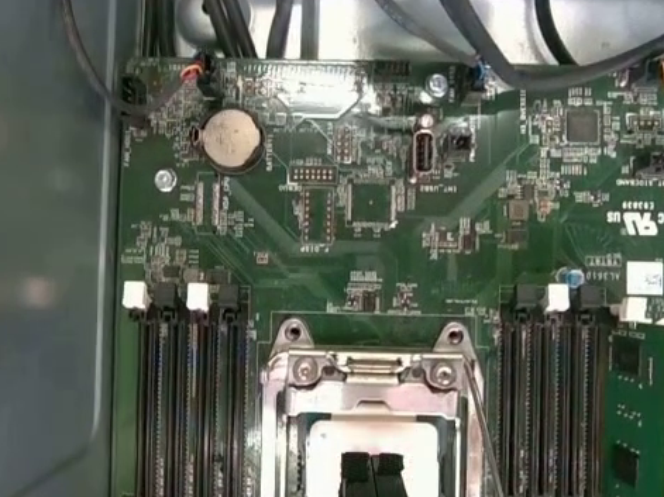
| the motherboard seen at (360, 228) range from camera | 7.7 in. |
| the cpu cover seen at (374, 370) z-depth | 7.3 in. |
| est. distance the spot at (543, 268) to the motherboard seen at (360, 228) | 2.6 in. |
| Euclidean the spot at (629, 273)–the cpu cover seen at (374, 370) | 3.7 in. |
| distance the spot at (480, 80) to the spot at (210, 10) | 4.1 in. |
